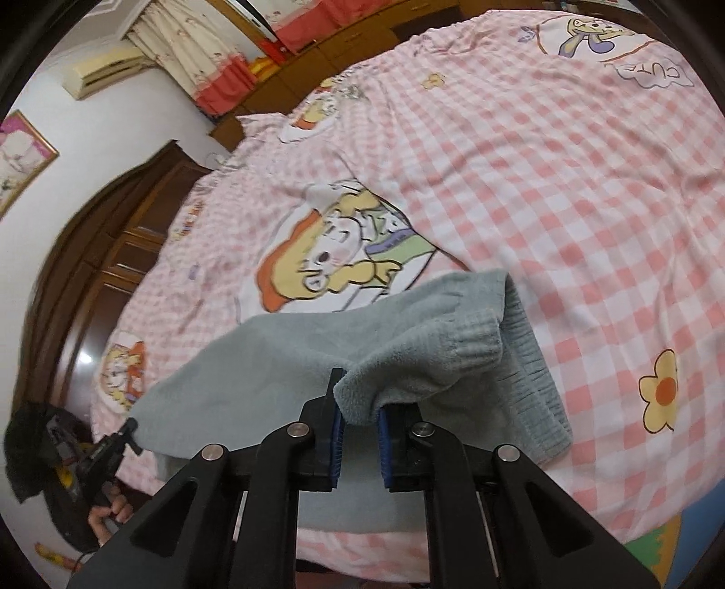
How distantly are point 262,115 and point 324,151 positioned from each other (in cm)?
79.3

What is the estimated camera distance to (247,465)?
6.5 cm

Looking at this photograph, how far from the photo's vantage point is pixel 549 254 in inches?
6.98

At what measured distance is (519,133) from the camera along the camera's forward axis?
0.24 meters

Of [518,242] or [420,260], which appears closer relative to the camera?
[518,242]

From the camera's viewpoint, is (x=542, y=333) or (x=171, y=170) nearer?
(x=542, y=333)

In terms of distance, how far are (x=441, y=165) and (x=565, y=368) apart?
26.3 cm

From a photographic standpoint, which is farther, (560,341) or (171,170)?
(171,170)

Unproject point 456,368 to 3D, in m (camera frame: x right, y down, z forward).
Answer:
(0.032, 0.022, 0.089)

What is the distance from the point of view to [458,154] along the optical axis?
11.28 inches

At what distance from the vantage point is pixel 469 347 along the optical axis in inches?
3.49

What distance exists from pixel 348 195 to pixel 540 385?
0.33 metres

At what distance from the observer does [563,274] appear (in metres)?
0.17

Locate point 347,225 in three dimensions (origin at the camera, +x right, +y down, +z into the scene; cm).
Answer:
(-2.0, -10.0, 34.7)

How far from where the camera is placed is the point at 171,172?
132.8 centimetres

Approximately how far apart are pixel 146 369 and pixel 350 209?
63.5 cm

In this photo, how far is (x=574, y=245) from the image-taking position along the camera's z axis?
166 millimetres
